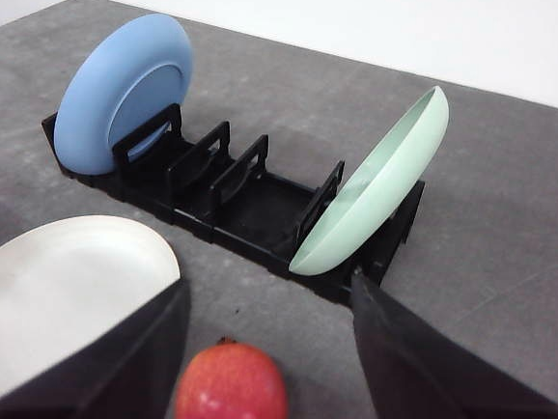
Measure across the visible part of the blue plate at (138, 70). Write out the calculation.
True size: about 17.9 cm
Edge pixels: (57, 155), (183, 31)
Size in pixels = sqrt((183 - 57)^2 + (155 - 31)^2) = 177 px
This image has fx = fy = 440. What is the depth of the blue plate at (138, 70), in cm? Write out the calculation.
Depth = focal length * true size / size in pixels = 440 * 17.9 / 177 = 44.5 cm
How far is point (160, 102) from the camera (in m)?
0.498
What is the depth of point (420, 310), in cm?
40.3
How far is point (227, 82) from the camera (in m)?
0.706
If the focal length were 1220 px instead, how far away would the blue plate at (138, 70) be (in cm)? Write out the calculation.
Depth = focal length * true size / size in pixels = 1220 * 17.9 / 177 = 123.4 cm
